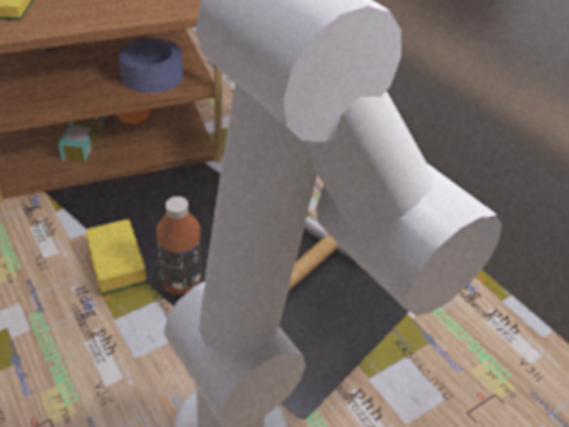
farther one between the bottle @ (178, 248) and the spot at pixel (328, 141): The bottle @ (178, 248).
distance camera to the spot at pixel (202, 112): 1323 mm.
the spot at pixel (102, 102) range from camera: 1055 mm.
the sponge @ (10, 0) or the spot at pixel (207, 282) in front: The spot at pixel (207, 282).
